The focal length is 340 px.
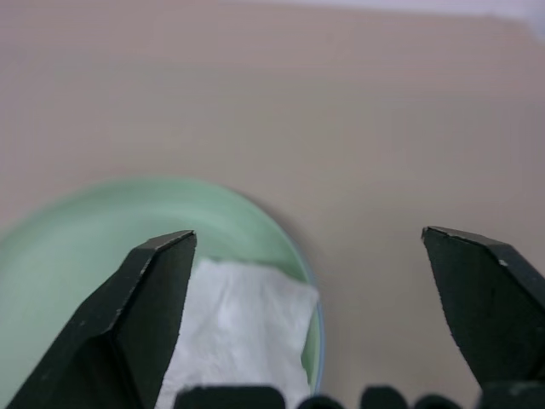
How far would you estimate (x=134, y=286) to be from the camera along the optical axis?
0.066 metres

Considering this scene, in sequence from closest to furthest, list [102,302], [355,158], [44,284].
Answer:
1. [102,302]
2. [44,284]
3. [355,158]

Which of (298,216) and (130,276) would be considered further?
(298,216)

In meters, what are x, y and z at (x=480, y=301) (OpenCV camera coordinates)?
(0.049, 0.022, 0.077)

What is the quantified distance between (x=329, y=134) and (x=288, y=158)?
47 mm

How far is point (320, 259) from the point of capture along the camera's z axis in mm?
210

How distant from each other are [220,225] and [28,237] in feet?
0.393

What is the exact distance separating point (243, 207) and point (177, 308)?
13.1 cm

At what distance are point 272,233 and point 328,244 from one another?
38 millimetres

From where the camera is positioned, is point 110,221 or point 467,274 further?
point 110,221

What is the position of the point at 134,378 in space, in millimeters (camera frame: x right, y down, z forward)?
(-26, 33, 63)

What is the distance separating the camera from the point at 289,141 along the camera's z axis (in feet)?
0.884

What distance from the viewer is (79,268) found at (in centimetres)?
19.8

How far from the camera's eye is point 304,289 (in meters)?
0.185

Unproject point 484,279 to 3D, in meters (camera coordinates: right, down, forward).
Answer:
(0.049, 0.017, 0.076)

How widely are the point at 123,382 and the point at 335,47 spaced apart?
365 mm

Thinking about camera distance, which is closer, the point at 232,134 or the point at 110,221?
the point at 110,221

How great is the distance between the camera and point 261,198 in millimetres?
233

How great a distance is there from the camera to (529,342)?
6.4 cm

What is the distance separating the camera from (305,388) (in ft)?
0.522

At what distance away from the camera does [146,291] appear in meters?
0.068

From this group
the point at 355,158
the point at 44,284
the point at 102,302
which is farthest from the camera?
the point at 355,158
